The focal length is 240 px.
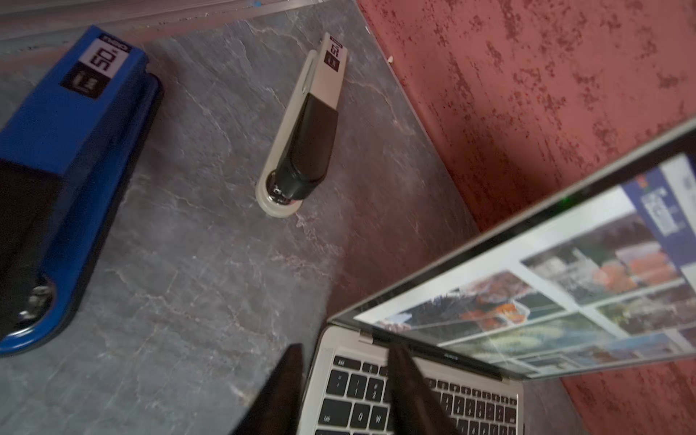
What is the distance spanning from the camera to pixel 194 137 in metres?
0.174

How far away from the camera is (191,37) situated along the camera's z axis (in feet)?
0.603

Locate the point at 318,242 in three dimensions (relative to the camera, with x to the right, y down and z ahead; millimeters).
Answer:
(-23, 22, 211)

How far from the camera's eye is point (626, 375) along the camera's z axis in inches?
13.60

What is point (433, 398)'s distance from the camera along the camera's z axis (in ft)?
0.219

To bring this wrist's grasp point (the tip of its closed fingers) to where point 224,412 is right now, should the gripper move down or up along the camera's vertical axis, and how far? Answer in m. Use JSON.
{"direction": "down", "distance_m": 0.068}

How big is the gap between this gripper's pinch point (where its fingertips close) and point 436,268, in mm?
65

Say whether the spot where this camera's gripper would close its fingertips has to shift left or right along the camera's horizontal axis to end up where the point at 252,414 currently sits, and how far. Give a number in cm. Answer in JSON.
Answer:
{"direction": "left", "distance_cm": 2.4}

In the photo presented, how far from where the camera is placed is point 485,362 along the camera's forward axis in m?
0.262

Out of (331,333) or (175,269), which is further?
(331,333)

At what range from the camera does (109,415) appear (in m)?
0.130

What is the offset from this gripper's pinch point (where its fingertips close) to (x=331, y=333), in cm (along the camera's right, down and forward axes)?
(-1.1, 3.8, 9.9)

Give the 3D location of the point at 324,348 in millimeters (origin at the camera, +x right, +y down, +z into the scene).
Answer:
(-17, 97, 190)

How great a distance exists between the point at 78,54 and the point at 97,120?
0.114 ft

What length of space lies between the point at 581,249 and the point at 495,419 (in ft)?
0.884

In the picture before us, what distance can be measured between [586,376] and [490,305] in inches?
16.40

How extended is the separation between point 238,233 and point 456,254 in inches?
5.73

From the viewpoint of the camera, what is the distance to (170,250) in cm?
15.6

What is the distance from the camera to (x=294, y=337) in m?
0.188

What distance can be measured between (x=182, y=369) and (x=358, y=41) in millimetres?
322

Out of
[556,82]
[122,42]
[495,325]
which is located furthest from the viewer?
[556,82]

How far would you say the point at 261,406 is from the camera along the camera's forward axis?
65 mm

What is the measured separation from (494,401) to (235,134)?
38.1 centimetres

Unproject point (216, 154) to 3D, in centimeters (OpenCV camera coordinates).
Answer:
(-9.5, -4.2, 18.0)

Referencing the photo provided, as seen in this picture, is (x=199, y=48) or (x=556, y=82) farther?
(x=556, y=82)

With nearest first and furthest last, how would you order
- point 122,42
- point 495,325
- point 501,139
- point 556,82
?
point 122,42 → point 495,325 → point 556,82 → point 501,139

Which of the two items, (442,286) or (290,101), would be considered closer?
(442,286)
